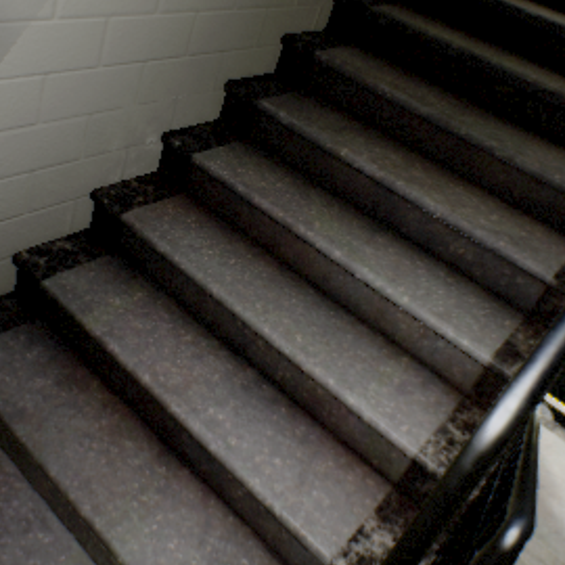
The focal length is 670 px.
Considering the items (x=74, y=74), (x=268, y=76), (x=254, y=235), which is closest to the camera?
(x=74, y=74)

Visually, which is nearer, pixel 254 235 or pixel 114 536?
pixel 114 536

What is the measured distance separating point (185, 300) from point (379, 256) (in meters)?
0.65

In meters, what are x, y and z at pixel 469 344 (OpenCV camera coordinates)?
(0.52, 0.16, 2.01)

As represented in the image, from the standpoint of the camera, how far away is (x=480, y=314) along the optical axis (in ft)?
7.03

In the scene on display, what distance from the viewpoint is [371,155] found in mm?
2401

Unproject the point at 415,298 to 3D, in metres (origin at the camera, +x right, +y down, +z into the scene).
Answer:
(0.39, 0.03, 2.10)

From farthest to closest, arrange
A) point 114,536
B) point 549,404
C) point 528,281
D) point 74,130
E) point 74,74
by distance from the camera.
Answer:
point 549,404, point 528,281, point 74,130, point 74,74, point 114,536

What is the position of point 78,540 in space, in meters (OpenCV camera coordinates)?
(-0.57, 0.70, 1.91)

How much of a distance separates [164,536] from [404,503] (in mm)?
650

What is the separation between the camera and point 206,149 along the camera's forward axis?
2423 millimetres

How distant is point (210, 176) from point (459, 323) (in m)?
0.97

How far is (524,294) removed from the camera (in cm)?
221

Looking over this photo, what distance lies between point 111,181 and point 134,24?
60 centimetres

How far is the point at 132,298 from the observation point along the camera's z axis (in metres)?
2.20

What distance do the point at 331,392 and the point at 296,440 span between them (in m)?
0.17

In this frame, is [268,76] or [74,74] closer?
[74,74]

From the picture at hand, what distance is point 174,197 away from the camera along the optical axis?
2429mm

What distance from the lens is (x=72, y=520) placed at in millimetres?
1896

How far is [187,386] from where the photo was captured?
6.55 ft

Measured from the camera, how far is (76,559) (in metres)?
1.87

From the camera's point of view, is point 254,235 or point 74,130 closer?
point 74,130

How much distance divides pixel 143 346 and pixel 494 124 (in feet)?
5.00
